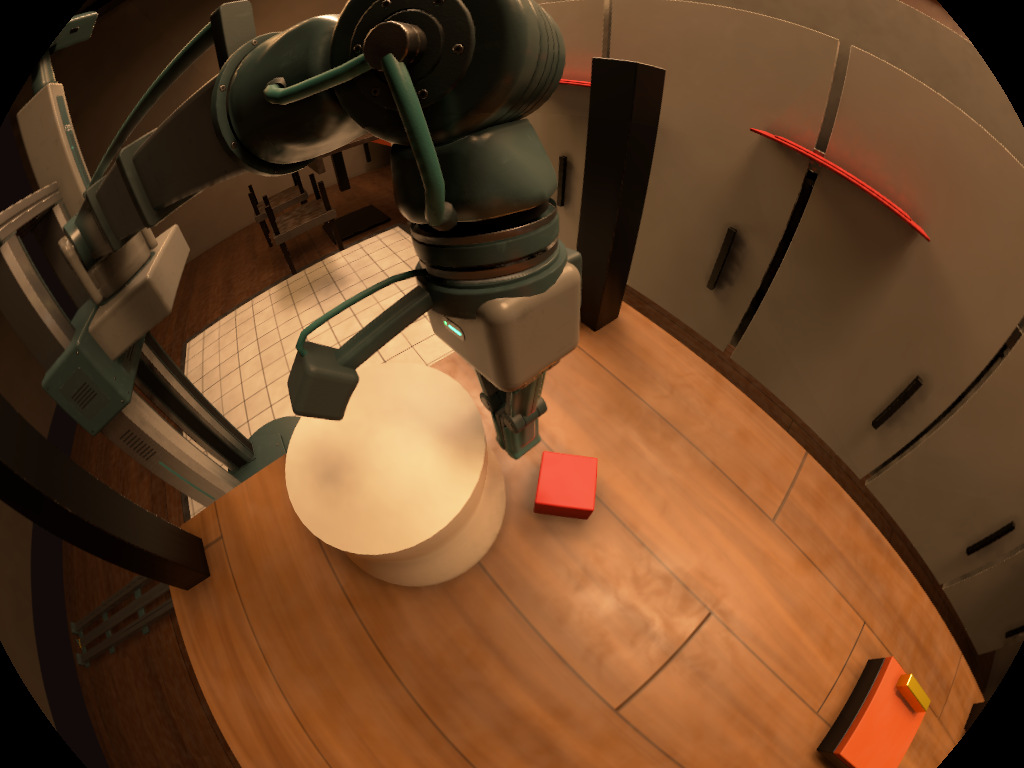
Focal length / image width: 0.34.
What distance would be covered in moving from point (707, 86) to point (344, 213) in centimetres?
317.2

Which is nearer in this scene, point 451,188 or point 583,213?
point 451,188

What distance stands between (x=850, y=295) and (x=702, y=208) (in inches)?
16.10

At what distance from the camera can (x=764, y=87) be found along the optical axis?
0.368 meters

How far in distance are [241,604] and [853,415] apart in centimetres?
116.9

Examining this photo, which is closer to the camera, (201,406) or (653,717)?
(653,717)

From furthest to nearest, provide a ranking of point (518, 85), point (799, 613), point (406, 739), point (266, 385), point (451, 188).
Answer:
point (266, 385), point (799, 613), point (406, 739), point (451, 188), point (518, 85)

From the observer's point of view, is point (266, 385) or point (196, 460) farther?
point (266, 385)

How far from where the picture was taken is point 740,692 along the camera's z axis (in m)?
0.168

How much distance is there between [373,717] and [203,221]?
467.4 centimetres

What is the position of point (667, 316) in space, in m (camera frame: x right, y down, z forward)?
(0.840, -0.365, 1.714)

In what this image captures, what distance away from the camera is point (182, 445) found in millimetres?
531

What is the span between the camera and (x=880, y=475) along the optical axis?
0.506m

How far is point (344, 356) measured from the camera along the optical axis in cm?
12.7

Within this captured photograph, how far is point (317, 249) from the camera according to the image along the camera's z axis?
90.77 inches

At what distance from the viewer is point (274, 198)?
1936mm

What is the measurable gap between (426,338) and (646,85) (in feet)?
4.923

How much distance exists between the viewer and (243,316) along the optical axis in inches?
71.73

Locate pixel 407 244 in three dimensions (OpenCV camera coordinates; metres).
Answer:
(-0.728, -0.971, 2.196)

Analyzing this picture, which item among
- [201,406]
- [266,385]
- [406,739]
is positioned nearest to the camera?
[406,739]

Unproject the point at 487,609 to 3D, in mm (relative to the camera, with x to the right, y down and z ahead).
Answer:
(-20, 185, 241)

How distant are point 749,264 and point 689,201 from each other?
21.3 cm

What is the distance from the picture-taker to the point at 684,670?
0.636 ft
